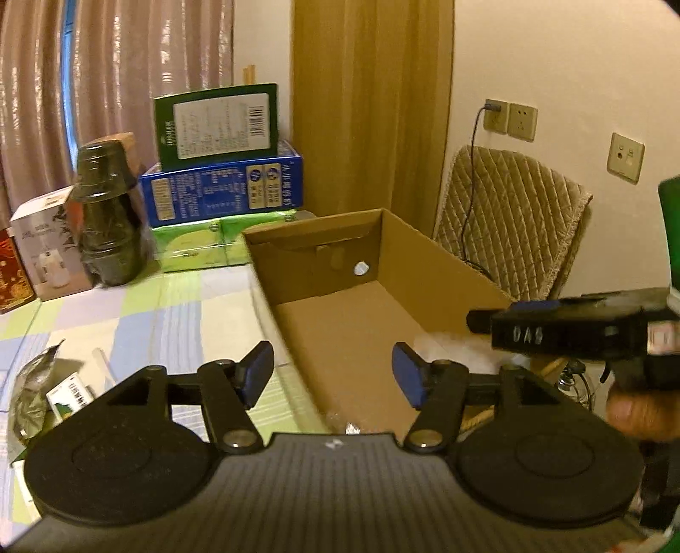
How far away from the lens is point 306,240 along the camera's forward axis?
0.424 m

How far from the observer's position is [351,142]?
32.04 inches

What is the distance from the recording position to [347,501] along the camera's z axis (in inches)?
1.67

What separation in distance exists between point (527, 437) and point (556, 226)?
689mm

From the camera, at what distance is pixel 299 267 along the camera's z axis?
0.440 metres

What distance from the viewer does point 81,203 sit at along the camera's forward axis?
36.2 cm

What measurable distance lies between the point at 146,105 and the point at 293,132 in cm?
84.3

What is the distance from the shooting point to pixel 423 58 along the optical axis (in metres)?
0.719

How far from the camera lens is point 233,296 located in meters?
0.472

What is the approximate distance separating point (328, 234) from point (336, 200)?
48.3 centimetres

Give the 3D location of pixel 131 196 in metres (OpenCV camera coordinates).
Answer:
(-0.373, -0.122, 0.454)

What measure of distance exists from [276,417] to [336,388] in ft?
0.251

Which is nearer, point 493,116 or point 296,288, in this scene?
point 296,288

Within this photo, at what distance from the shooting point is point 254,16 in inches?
30.01

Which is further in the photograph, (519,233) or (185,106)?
(519,233)

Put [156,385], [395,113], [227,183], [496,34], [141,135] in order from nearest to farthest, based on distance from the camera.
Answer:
[156,385] < [227,183] < [496,34] < [395,113] < [141,135]

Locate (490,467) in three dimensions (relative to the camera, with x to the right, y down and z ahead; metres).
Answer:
(0.029, 0.039, 0.046)

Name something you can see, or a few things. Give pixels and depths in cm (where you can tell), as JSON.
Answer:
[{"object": "crumpled dark foil bag", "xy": [30, 391]}, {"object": "open cardboard box", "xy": [323, 255], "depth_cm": 44.6}, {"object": "checked tablecloth", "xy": [149, 315], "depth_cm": 41.3}, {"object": "white carton", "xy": [47, 243]}, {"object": "small white labelled pack", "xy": [70, 394]}]
